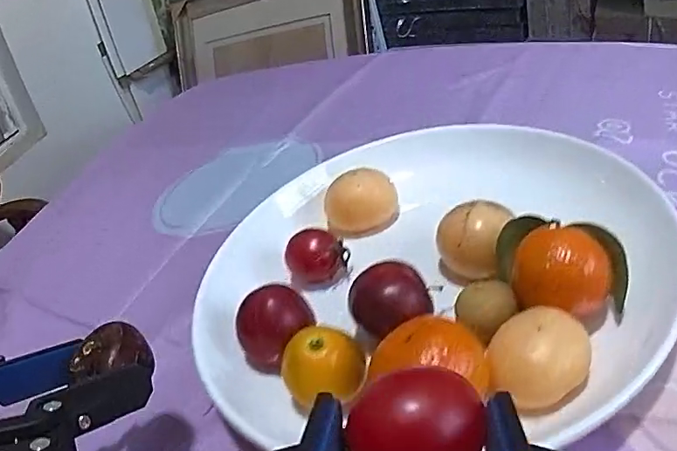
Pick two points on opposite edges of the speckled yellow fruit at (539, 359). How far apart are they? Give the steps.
Actual size ≈ 3.9 cm
Edges: (504, 324), (572, 392)
Apparent size = √((572 - 504)² + (392 - 324)²) = 96 px
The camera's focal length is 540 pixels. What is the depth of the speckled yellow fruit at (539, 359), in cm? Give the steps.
Depth = focal length × actual size / apparent size = 540 × 3.9 / 96 = 21.9 cm
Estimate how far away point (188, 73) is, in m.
1.471
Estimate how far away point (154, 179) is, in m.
0.517
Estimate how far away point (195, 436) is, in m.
0.253
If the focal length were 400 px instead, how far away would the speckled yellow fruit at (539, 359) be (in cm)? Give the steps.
Depth = focal length × actual size / apparent size = 400 × 3.9 / 96 = 16.2 cm
